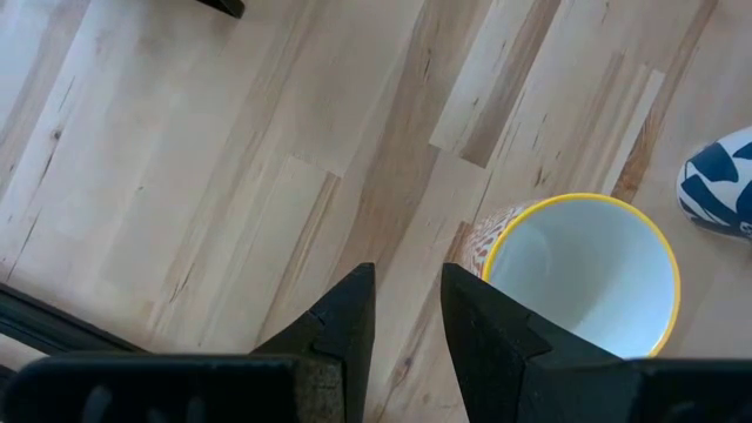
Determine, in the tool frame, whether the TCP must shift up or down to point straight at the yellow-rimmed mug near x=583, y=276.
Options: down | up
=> down
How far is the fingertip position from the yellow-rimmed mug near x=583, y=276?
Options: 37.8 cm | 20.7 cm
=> 20.7 cm
